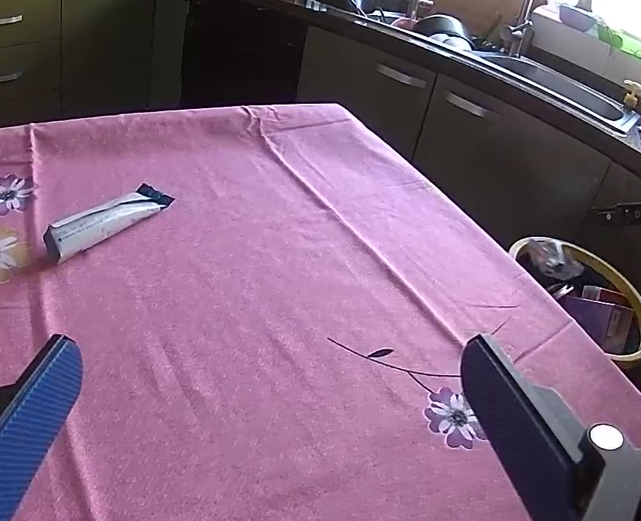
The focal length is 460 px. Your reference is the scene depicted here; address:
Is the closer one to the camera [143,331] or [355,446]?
[355,446]

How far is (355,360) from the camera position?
304 millimetres

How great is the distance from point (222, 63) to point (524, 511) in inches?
56.54

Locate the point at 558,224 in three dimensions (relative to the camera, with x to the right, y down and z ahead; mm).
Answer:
(464, -59, 812)

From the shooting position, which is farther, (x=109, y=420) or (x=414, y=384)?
(x=414, y=384)

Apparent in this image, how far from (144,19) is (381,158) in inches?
59.19

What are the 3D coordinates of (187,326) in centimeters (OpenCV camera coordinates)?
(-8.6, 4.4, 29.3)

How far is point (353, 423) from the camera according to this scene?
0.867ft

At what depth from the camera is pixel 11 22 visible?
1189mm

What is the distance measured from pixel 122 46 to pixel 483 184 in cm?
145.6

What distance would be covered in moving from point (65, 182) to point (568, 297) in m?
0.578

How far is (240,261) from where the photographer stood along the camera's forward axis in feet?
1.170

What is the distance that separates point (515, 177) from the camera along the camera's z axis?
845mm

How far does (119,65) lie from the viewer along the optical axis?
159.5 cm

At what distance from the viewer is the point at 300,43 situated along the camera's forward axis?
1118 mm

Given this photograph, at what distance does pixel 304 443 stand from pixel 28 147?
0.384 metres

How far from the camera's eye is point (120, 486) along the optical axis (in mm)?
198

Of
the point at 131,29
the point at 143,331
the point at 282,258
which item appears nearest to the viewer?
the point at 143,331

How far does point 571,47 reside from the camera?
110.7 centimetres

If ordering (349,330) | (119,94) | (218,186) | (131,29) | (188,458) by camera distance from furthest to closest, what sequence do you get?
(119,94) > (131,29) > (218,186) > (349,330) > (188,458)

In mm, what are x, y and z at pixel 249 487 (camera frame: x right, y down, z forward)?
(-33, 118, 218)

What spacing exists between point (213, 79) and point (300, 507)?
1.447 m

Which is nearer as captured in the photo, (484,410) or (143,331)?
(484,410)
